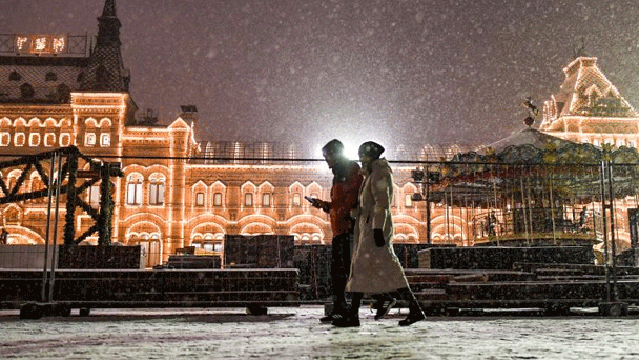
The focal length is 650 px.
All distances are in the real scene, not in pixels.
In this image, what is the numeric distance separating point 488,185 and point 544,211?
2.69 metres

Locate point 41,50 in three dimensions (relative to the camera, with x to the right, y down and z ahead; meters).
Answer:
(-22.31, -10.41, 51.23)

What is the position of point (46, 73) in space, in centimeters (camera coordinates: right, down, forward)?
(-2113, -825, 4953)

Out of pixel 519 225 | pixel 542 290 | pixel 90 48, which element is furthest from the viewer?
pixel 90 48

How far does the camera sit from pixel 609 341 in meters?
4.78

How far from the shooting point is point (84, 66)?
5045cm

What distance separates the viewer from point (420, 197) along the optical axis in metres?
19.8

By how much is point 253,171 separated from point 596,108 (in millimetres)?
25651

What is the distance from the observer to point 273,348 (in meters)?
4.37

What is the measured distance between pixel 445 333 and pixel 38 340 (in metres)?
3.32

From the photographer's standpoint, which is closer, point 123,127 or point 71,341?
point 71,341

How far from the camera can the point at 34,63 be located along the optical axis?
50.3 metres

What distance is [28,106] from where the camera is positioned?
4457 centimetres

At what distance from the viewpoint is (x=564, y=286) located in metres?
8.90

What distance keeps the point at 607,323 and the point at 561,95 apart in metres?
49.5

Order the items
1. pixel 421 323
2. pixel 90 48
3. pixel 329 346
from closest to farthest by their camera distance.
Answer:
pixel 329 346 < pixel 421 323 < pixel 90 48

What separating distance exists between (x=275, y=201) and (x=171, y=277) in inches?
1350

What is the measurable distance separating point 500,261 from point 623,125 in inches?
1592

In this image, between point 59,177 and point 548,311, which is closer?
point 59,177

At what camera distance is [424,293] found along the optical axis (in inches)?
347

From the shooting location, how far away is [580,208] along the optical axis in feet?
64.7

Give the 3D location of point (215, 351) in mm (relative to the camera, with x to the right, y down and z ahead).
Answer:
(-670, 1102, 4229)

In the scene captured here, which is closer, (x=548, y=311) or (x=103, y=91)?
(x=548, y=311)
